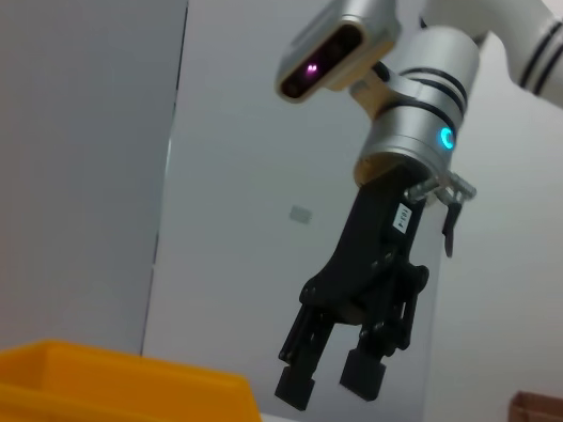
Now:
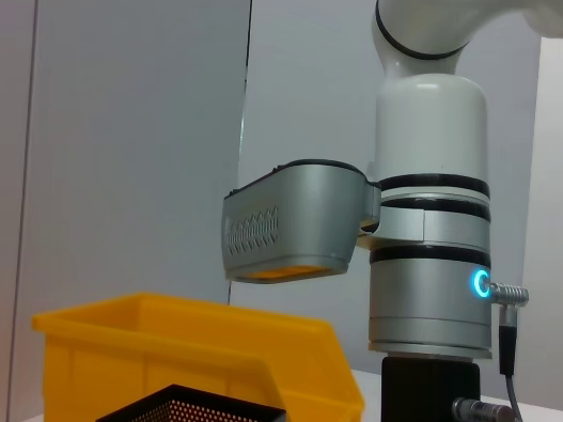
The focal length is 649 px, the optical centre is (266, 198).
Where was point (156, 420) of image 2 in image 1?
out of view
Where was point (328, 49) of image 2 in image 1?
[256, 91]
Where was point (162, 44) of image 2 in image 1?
[88, 78]
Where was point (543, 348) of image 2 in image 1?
[448, 382]
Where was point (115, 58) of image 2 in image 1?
[37, 91]
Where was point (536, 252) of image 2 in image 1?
[446, 289]
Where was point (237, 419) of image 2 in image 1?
out of view
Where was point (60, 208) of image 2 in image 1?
out of view
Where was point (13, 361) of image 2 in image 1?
out of view
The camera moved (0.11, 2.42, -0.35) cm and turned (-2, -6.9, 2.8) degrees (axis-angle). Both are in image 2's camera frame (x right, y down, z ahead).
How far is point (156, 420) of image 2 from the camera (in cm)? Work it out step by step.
Same point in image 1: out of view, so can't triangulate
Estimated depth ≈ 35.6 cm
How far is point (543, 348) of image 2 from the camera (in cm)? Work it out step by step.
Same point in image 1: (448, 382)
Lens distortion: small
Without the rotation = (448, 382) rotated by (2, 6.9, -2.8) degrees = (542, 354)
Parallax in y = 354 - 348 = 6 px, too small to triangulate
Estimated depth ≈ 256.0 cm
